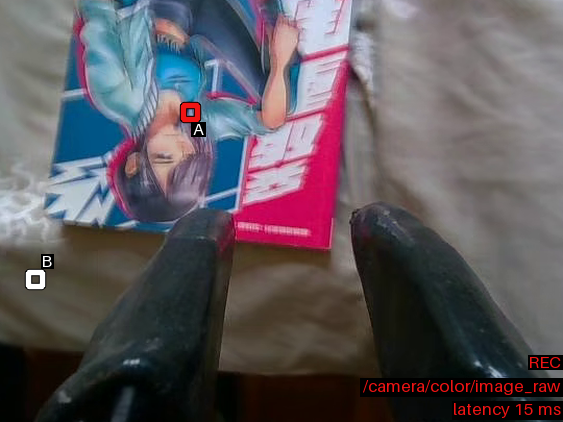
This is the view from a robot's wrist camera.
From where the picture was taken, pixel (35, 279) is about nine inches away.
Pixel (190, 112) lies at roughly eight inches from the camera.
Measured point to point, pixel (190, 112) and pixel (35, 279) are five inches apart.
